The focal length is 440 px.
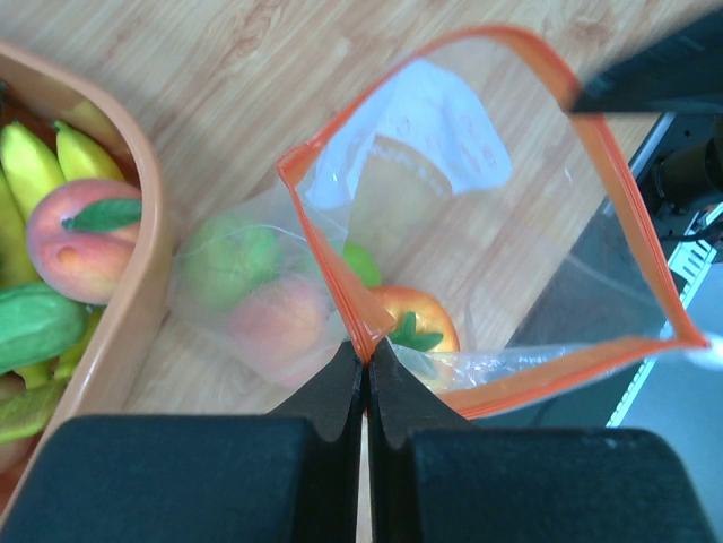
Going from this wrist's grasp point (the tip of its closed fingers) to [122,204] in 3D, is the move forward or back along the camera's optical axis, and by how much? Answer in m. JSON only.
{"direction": "forward", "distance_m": 0.089}

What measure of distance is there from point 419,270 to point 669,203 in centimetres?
26.3

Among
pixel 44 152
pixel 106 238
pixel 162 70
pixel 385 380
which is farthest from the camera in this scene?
pixel 162 70

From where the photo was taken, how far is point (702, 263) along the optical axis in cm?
45.4

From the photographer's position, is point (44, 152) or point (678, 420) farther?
point (678, 420)

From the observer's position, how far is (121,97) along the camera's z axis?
1.230 feet

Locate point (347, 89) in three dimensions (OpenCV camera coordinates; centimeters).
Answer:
(-2.0, -17.2, 40.8)

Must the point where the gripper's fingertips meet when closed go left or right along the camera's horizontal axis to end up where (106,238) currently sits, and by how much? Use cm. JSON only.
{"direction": "left", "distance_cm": 14.1}

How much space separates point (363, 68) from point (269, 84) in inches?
3.49

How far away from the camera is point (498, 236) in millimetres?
437

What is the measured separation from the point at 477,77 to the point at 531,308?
0.768 ft

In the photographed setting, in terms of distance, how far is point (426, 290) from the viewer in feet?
1.347

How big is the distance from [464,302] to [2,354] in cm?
34.2

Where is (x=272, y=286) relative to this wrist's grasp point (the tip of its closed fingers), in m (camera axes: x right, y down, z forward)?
(-0.070, -0.011, 0.178)

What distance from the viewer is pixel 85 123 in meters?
0.271

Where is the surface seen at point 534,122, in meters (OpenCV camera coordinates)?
(0.167, -0.153, 0.441)

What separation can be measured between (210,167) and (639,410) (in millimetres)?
467

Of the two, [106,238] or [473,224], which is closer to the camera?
[106,238]

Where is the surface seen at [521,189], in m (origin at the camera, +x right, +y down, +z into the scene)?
(0.155, -0.086, 0.446)

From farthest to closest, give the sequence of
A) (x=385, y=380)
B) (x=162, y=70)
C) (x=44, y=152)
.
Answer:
(x=162, y=70) > (x=44, y=152) > (x=385, y=380)

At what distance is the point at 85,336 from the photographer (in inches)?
10.82

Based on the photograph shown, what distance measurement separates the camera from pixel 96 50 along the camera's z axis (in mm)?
374

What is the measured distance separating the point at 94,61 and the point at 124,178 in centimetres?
14.6

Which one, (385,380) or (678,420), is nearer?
(385,380)

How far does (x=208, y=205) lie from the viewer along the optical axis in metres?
0.381

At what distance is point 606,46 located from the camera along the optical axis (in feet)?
1.506

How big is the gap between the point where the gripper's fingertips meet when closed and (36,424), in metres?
0.207
